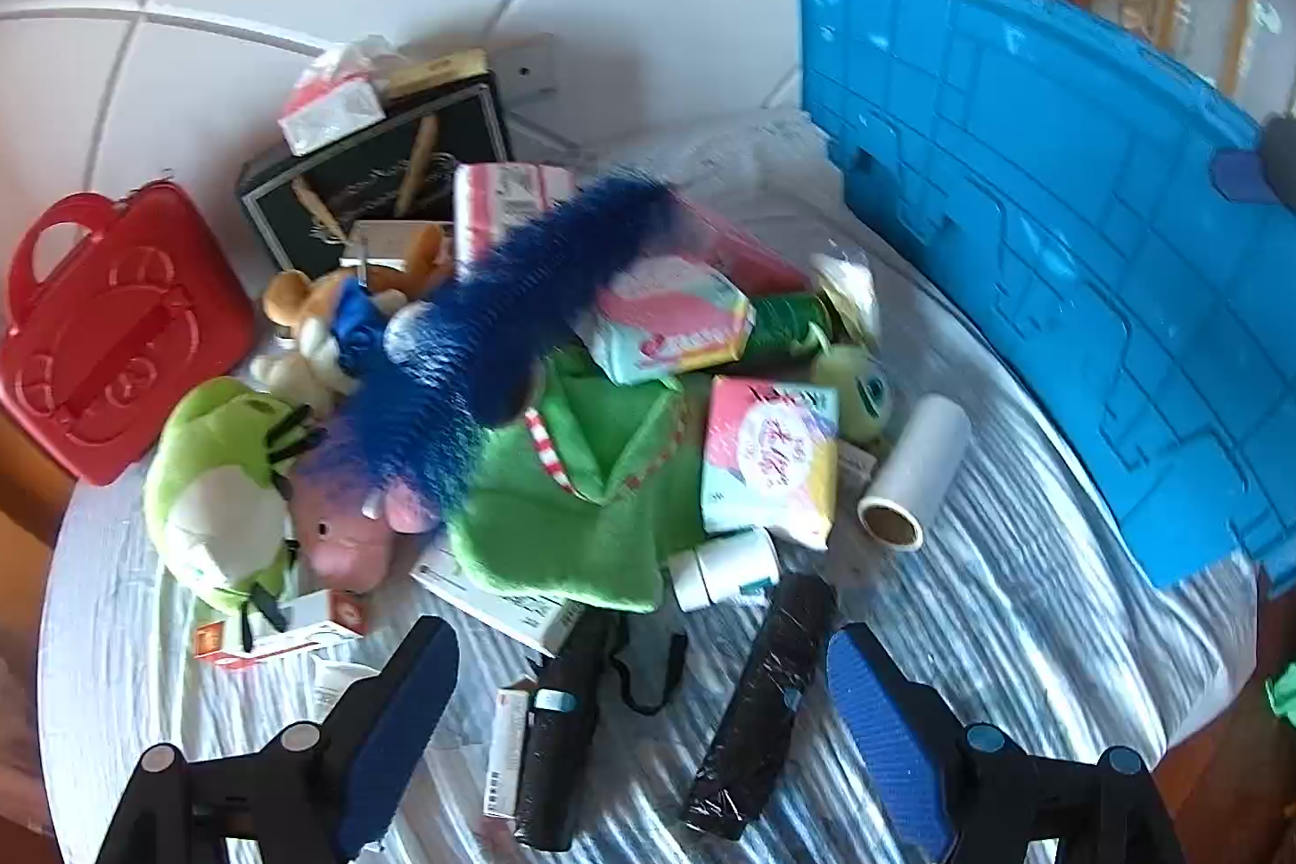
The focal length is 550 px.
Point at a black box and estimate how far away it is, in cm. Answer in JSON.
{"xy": [381, 170], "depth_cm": 43.2}
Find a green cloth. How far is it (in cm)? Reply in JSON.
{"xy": [586, 482], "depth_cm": 28.4}
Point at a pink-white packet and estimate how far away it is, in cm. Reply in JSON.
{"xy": [769, 456], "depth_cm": 29.9}
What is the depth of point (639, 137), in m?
0.644
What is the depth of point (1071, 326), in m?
0.263
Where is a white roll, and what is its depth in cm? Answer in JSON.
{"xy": [916, 460], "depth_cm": 30.9}
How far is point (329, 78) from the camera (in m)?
0.328
